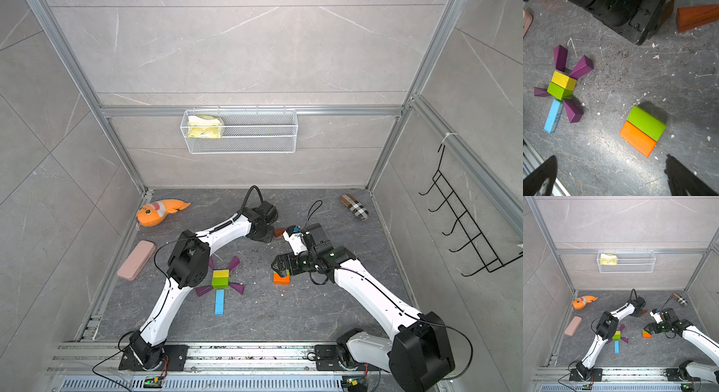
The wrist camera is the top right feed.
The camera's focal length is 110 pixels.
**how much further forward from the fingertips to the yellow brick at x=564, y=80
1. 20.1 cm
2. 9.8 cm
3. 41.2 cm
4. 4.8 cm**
1. 20.1 cm

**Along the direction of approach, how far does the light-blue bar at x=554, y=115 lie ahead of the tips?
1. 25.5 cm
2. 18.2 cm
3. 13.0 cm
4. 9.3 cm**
2. 18.2 cm

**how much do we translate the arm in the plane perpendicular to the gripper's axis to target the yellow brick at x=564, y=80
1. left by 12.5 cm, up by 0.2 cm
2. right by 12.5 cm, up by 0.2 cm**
1. left by 12.5 cm, up by 0.2 cm

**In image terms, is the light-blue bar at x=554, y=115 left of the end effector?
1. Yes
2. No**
1. Yes

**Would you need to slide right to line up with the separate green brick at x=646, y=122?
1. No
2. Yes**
2. Yes

